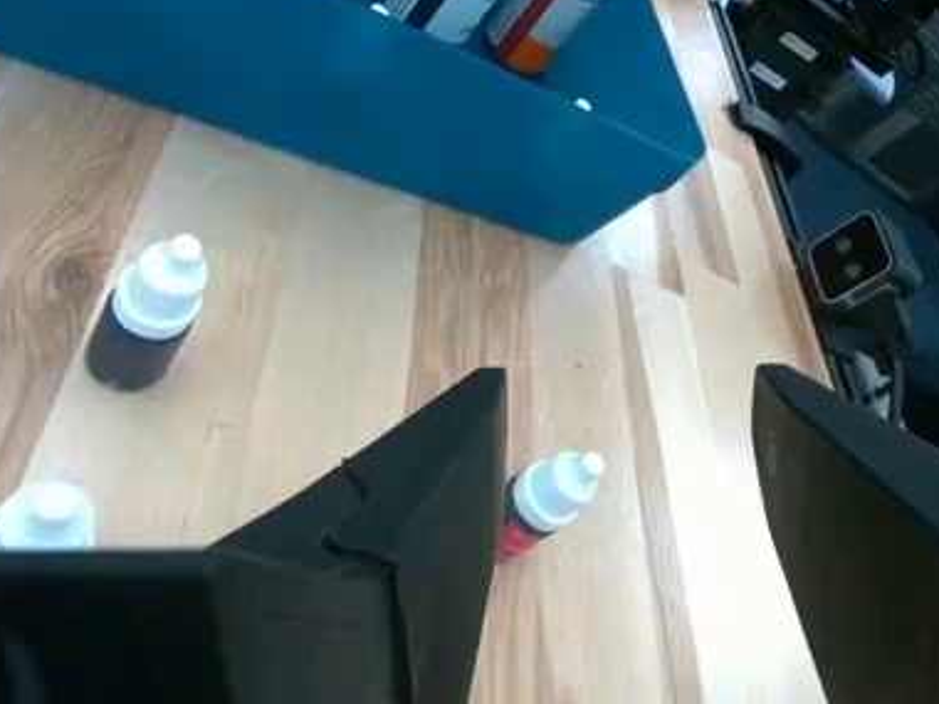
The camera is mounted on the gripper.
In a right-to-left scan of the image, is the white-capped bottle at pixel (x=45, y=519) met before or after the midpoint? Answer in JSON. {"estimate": "after"}
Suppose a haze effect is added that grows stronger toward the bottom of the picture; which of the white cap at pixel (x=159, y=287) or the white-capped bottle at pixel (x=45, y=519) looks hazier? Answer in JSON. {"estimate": "the white-capped bottle"}
